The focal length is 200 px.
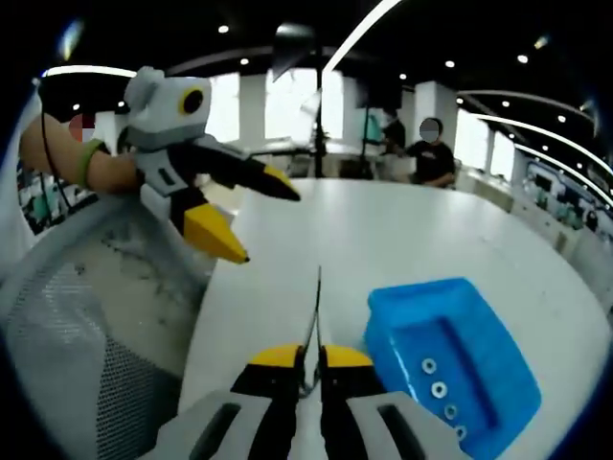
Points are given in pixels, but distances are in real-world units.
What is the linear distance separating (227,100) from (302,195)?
406.2 centimetres

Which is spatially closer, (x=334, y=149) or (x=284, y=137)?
(x=334, y=149)

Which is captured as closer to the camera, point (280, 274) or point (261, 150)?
point (280, 274)

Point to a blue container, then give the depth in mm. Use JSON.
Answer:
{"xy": [383, 339], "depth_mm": 134}

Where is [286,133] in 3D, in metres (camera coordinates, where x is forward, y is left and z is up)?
(3.614, 0.448, 2.233)

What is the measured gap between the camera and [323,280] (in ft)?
0.832

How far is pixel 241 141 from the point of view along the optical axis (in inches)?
140.87

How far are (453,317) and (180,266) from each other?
1.049 ft

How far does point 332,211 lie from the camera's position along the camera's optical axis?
0.452m

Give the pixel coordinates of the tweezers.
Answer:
(316,302)

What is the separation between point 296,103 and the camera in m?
3.298

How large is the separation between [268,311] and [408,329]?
0.149 meters

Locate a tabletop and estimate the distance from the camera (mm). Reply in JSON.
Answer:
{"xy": [383, 231], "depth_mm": 375}

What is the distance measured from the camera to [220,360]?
0.149 m

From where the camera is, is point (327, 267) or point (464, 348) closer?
point (464, 348)

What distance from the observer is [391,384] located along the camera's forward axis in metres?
0.115

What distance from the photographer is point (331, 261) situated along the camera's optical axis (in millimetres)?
289

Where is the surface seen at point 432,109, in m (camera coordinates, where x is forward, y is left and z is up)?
(2.513, -2.185, 2.410)

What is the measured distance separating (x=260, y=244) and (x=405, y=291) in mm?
233

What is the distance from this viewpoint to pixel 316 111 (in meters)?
0.661
